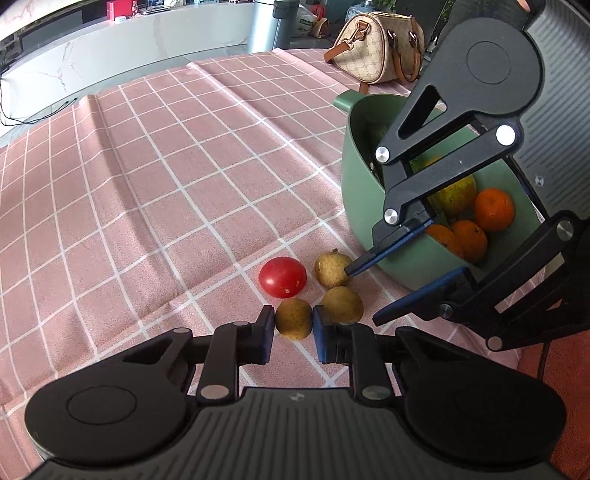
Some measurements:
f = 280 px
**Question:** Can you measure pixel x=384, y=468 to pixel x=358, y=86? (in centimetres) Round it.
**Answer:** Somewhere around 48 cm.

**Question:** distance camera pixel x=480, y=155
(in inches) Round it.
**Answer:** About 3 in.

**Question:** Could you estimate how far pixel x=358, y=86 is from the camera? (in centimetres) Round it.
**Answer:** About 39 cm.

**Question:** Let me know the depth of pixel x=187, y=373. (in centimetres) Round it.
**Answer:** Roughly 8 cm from the viewpoint.

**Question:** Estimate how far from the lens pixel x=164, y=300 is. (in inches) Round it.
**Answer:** It's about 6 in away.

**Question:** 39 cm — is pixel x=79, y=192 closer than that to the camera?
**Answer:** Yes

